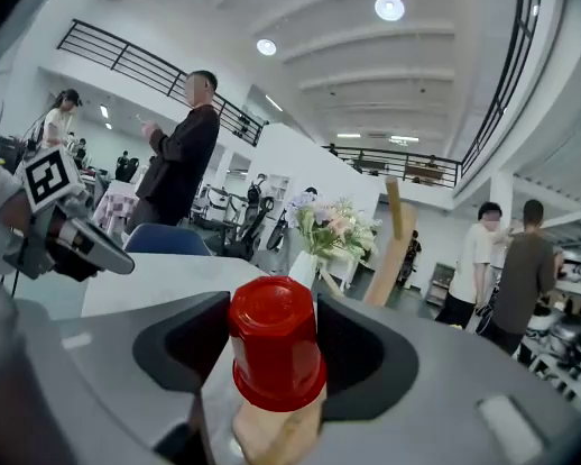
From the viewpoint of this photo, the point at (x=209, y=64) is 2.89 m away.
Comparing the point at (x=177, y=75) and the point at (x=197, y=276), the smaller distance from the camera belongs to the point at (x=197, y=276).
From where the picture was taken, the point at (x=337, y=347) is about 0.08 m away.
The z-distance from the camera to the point at (x=222, y=101) is 3.69 m.
In this image, the depth of the point at (x=379, y=89) is roughly 3.84 m.
Seen from the camera, the point at (x=241, y=361) lies at a depth of 0.09 m.
The Euclidean distance from the point at (x=222, y=101) to the point at (x=337, y=347) measures 5.51 m.
